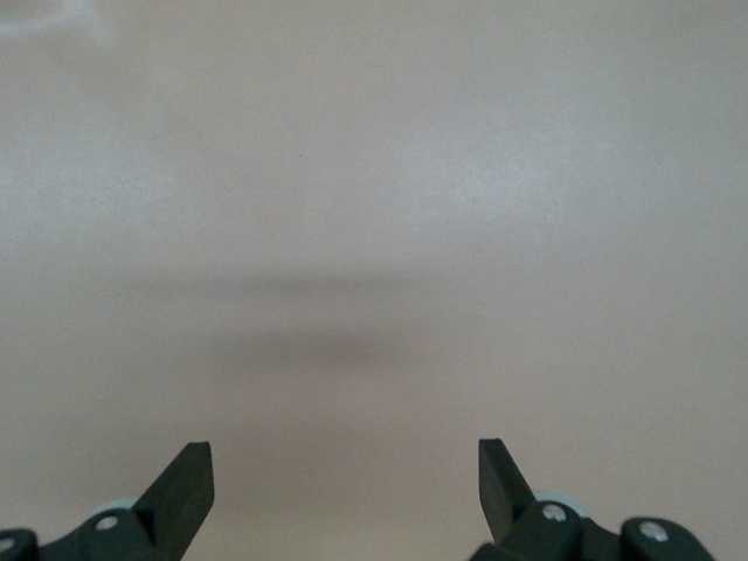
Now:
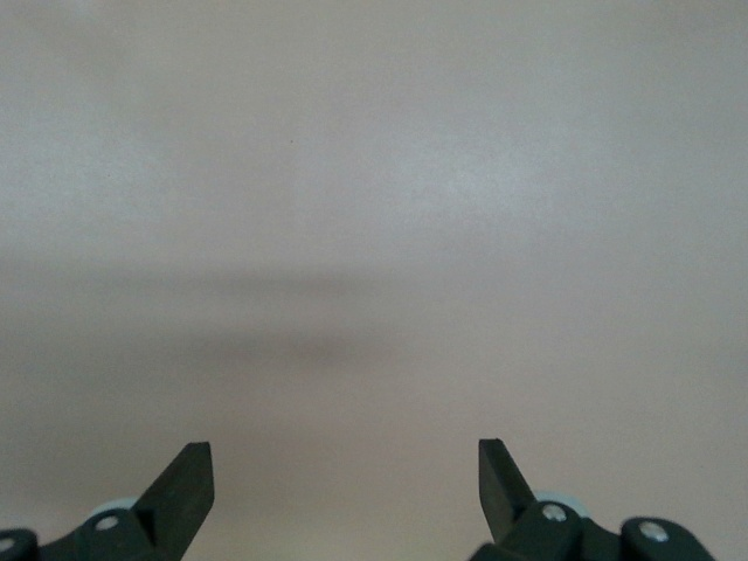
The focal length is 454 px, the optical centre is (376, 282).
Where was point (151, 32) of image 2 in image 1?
[163, 56]
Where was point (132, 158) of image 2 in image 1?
[150, 178]
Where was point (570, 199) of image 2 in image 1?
[582, 201]
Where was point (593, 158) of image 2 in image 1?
[603, 159]
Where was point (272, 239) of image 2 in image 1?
[285, 251]
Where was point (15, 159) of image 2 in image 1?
[43, 184]
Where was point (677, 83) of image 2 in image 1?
[690, 78]
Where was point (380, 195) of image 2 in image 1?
[389, 205]
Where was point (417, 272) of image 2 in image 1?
[428, 280]
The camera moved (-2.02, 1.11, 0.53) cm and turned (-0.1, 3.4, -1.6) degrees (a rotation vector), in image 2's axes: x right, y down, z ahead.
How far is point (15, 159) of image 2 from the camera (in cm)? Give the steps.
In image 1: (43, 184)
Lens distortion: small
With the camera's turn undone = (43, 184) rotated by (0.1, -3.4, 1.6) degrees = (3, 168)
Shift in x = 3 - 15 = -12 px
Pixels from centre = 3 - 376 = -373 px
Depth = (focal length × move right - pixels from centre × move ahead) / shift = (454 × (-2.02) - (-373) × 0.53) / (-12) = (-917.08 - (-197.69)) / (-12) = -719.39 / (-12) = 59.9 cm
